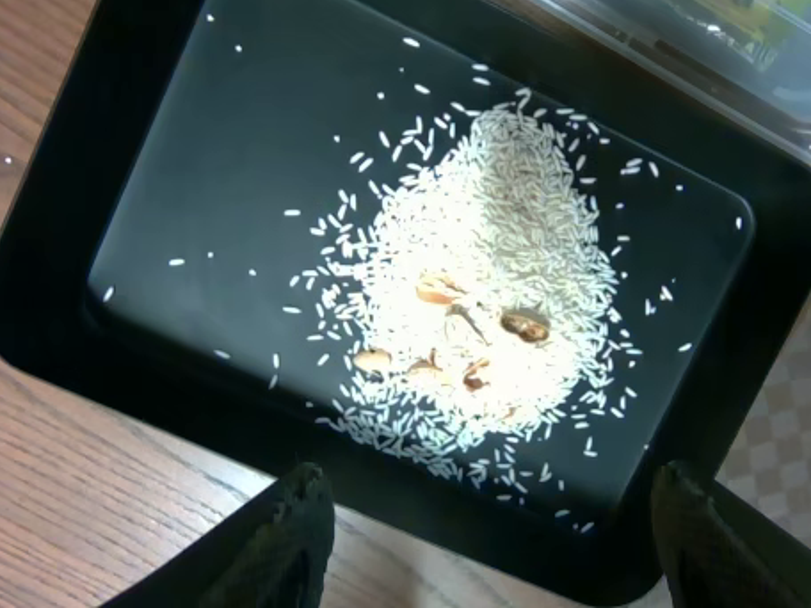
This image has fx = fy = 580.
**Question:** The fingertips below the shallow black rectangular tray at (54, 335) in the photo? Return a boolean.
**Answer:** True

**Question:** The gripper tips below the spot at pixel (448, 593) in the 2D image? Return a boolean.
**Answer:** False

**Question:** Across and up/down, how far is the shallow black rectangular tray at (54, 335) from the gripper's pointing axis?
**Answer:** Left 16.7 cm and down 4.1 cm

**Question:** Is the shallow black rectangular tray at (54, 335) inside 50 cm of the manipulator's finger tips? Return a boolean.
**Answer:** True

